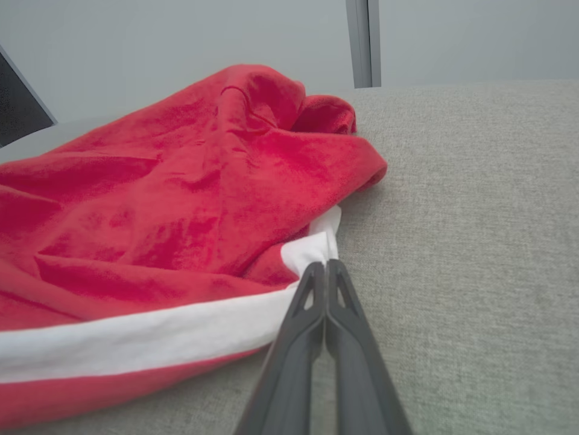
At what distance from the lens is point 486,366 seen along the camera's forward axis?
0.295 feet

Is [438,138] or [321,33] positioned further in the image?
[321,33]

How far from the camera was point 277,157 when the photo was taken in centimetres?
14.0

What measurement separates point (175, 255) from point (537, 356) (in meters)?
0.145

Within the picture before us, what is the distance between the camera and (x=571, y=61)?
46.0 centimetres

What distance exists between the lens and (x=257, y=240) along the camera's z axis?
0.397ft

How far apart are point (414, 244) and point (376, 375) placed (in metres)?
0.089

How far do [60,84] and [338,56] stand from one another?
828mm

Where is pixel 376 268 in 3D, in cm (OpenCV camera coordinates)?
(3.8, 2.3, 12.9)

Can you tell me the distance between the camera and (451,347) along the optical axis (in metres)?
0.097

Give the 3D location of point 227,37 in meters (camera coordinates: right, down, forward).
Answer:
(-0.131, -0.382, 0.677)

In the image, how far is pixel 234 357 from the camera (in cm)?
10.2

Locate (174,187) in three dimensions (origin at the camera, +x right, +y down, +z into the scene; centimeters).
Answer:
(-5.8, -1.5, 15.7)

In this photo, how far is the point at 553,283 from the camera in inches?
4.09

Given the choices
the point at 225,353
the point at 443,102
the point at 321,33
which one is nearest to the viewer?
the point at 225,353

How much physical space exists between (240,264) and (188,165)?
7.3 cm

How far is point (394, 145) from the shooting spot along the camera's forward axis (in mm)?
204

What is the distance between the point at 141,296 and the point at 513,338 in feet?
0.460

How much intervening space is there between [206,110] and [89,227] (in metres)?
0.092

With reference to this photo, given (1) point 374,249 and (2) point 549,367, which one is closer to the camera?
(2) point 549,367

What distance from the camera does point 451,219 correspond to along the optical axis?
140 mm

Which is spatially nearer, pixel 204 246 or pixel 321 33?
pixel 204 246

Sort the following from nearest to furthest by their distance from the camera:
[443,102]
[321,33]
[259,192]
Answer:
[259,192]
[443,102]
[321,33]
